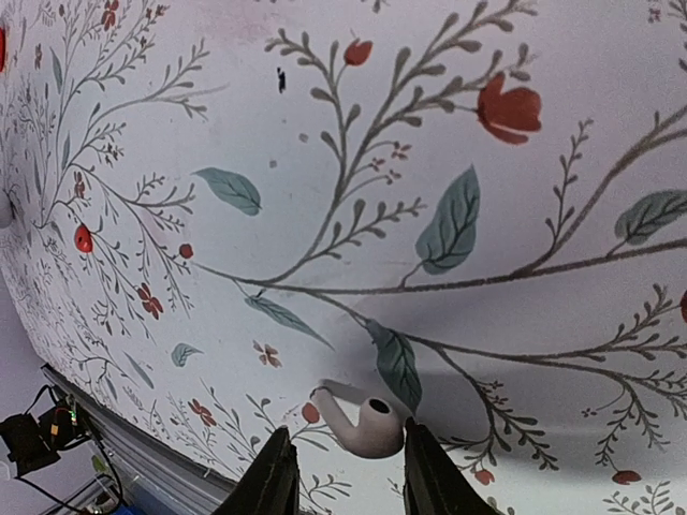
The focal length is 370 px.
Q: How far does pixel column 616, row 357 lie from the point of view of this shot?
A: Around 62 millimetres
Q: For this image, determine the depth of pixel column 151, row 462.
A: Around 287 millimetres
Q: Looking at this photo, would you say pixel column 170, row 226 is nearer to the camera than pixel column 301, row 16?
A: No
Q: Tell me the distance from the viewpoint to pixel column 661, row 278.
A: Around 53 millimetres
